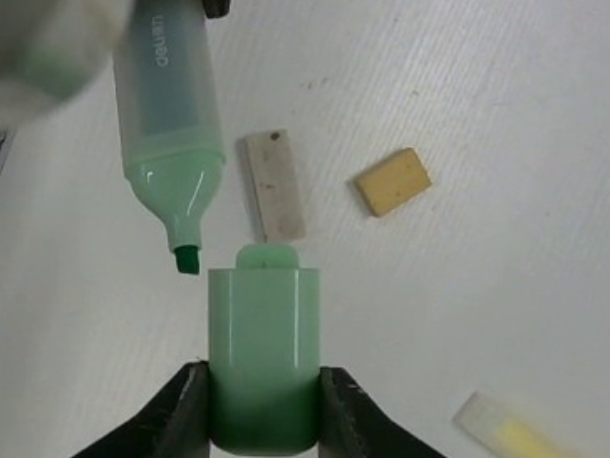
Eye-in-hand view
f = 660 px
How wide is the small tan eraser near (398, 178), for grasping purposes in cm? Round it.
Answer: 2 centimetres.
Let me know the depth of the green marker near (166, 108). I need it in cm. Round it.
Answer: 15 centimetres.
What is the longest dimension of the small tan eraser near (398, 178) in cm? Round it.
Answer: 3 centimetres.
